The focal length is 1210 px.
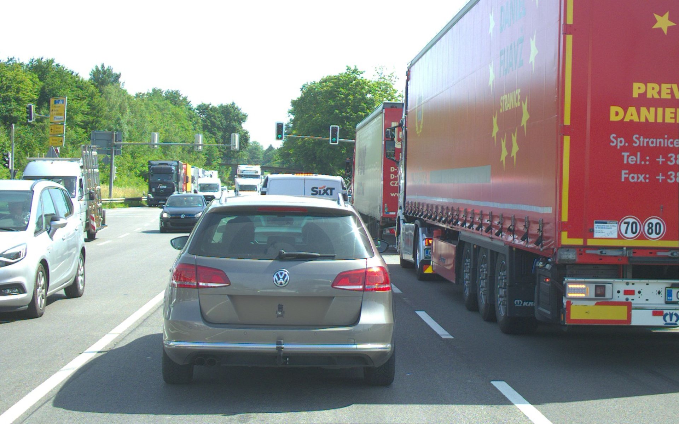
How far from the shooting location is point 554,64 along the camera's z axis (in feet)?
34.9

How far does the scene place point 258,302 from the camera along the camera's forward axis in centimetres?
843

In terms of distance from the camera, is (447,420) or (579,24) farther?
(579,24)

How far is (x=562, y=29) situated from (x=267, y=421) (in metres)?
4.38

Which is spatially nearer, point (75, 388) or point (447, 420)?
point (447, 420)

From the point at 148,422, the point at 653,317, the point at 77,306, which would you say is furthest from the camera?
the point at 77,306

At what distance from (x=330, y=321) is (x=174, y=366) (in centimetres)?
133

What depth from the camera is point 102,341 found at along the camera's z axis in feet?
39.2

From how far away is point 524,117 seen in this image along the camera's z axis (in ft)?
39.7

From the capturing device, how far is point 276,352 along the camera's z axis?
8.28m

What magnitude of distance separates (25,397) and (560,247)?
4.54 m

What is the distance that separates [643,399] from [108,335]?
5614 mm

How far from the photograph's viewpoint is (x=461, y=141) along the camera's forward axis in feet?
56.2

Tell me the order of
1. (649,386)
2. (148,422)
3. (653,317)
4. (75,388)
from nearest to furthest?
(148,422), (75,388), (649,386), (653,317)

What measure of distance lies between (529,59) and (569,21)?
182 centimetres

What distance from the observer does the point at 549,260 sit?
10958 mm

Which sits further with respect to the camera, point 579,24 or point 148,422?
point 579,24

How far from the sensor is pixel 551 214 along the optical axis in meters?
10.7

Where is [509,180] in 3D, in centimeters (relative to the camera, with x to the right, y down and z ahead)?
(185, -29, 1298)

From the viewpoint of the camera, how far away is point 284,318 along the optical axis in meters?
8.36

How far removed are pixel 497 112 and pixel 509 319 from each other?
2.40 meters

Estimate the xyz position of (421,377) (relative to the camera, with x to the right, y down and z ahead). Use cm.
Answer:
(69, 138, 991)

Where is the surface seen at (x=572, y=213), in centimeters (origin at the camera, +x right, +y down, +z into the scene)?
(191, 4, 984)
